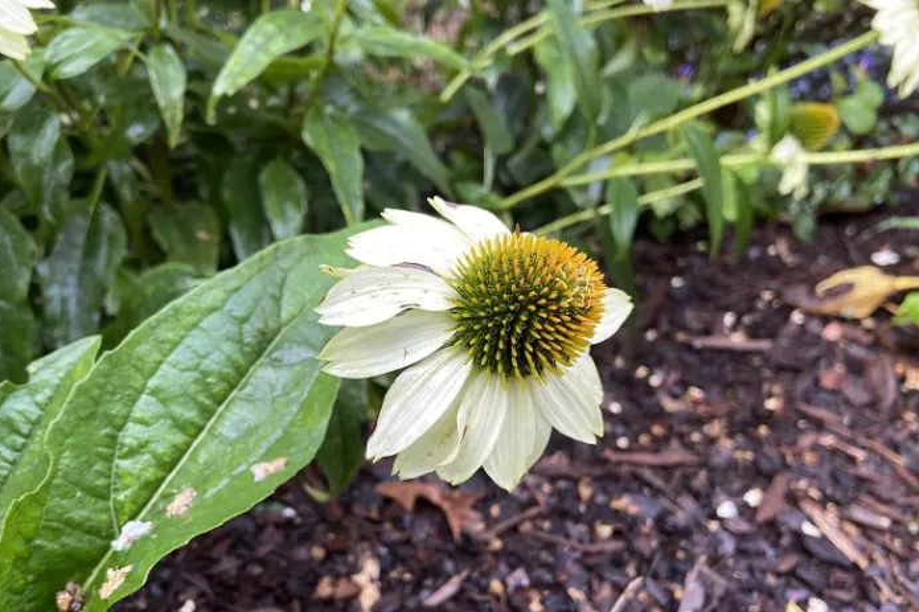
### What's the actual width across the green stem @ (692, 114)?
5 mm

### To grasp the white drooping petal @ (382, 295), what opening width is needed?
13 mm

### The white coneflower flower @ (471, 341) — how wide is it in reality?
78 mm

